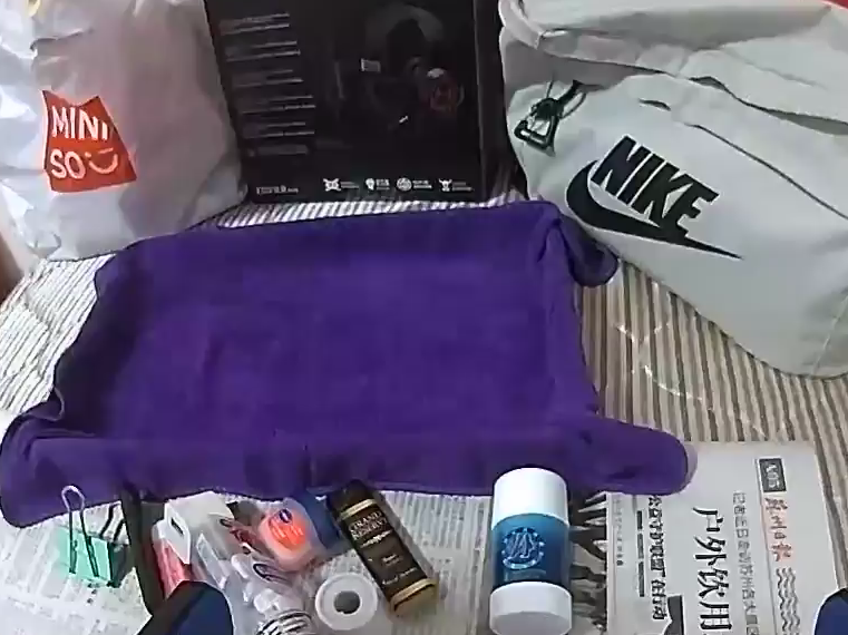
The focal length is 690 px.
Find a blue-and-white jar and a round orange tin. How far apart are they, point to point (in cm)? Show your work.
Blue-and-white jar: at (528, 546), depth ≈ 29.4 cm
Round orange tin: at (288, 533), depth ≈ 31.6 cm
Offset across the image ≈ 11.7 cm
Depth offset = 31.6 − 29.4 = 2.2 cm
Distance = √(offset across the image² + depth offset²) = √(11.7² + 2.2²) = 11.9 cm
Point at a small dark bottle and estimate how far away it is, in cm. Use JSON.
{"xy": [382, 546], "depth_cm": 32.2}
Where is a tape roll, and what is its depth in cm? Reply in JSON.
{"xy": [349, 603], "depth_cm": 28.9}
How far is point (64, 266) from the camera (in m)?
0.518
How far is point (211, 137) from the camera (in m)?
0.498
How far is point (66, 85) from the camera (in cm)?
36.5
